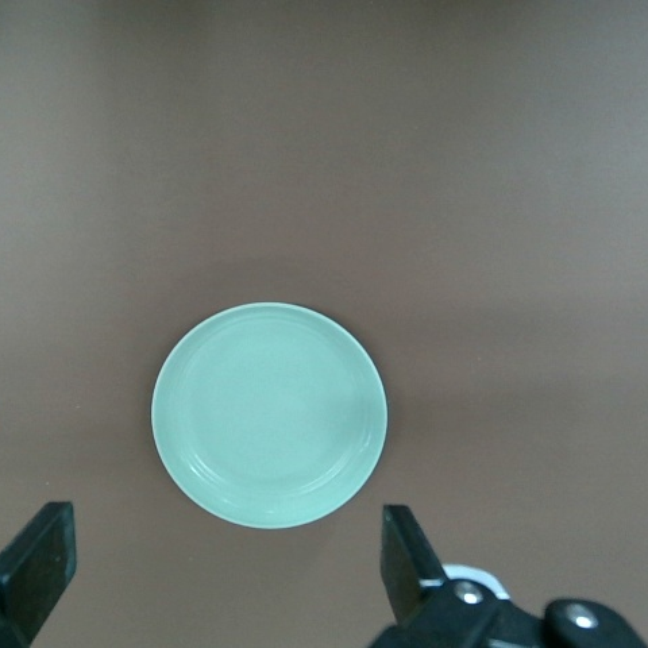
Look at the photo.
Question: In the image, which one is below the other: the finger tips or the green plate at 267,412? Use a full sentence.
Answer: The finger tips appear below the green plate at 267,412 in the image.

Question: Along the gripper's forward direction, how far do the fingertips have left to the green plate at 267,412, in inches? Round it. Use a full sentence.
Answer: The axial distance from the jaws to the green plate at 267,412 is 12 inches.

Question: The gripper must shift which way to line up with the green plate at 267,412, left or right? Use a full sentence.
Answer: The lateral correction needed for the green plate at 267,412 is to the right.

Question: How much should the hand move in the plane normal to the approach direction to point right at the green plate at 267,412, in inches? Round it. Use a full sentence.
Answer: To center the green plate at 267,412 on the tool axis, the gripper moves 1 inch right and 2 inches down.

